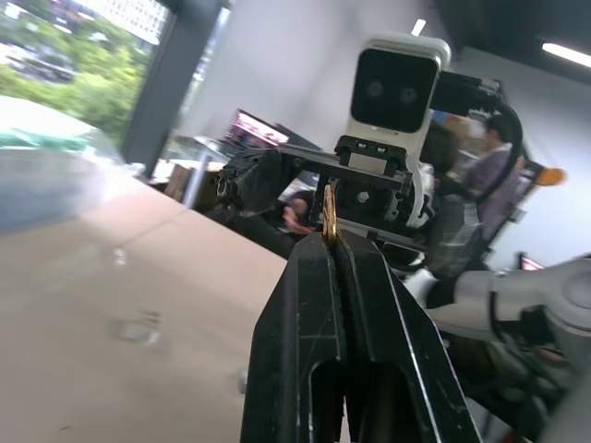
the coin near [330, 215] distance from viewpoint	107 mm
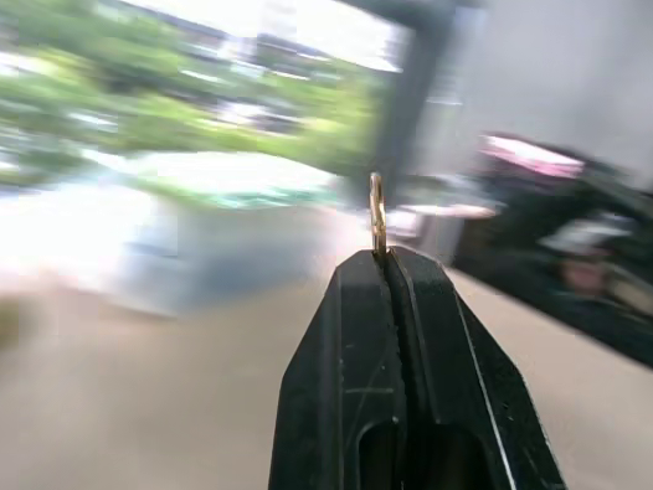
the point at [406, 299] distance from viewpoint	73 mm
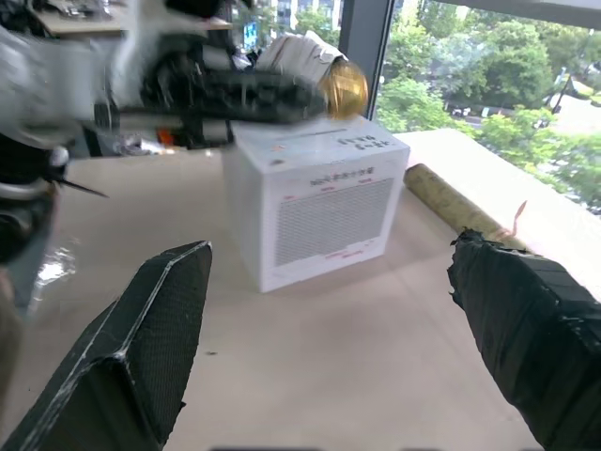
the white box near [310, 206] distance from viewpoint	349 mm
